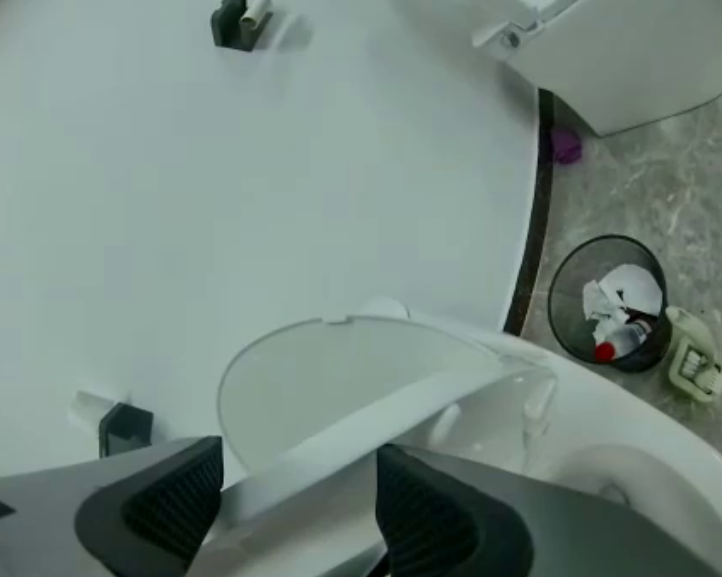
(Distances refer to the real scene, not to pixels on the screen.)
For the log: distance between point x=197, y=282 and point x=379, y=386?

About 0.451 m, straight-line.

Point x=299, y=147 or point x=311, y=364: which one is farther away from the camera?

Point x=299, y=147 is the more distant one.

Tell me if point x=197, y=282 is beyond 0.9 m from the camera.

No.

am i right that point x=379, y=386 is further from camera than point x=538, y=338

No.

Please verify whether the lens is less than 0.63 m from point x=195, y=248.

Yes.

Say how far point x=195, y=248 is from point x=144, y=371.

Straight line: 0.333 m.

